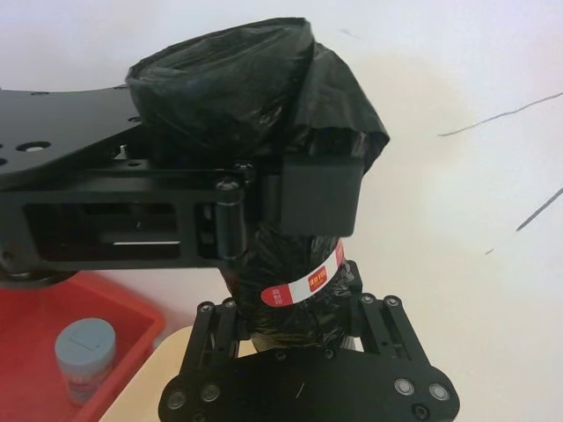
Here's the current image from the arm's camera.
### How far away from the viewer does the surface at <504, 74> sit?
About 18.6 cm.

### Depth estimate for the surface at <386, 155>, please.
23.6 cm from the camera.

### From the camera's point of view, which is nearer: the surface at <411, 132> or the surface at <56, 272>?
The surface at <56, 272> is the nearer one.

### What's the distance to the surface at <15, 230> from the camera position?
It's 6.5 cm away.

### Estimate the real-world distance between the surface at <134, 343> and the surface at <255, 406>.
It's about 34.9 cm.

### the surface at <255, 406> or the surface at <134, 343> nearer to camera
That's the surface at <255, 406>.

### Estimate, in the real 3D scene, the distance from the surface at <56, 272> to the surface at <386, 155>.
approx 20.9 cm

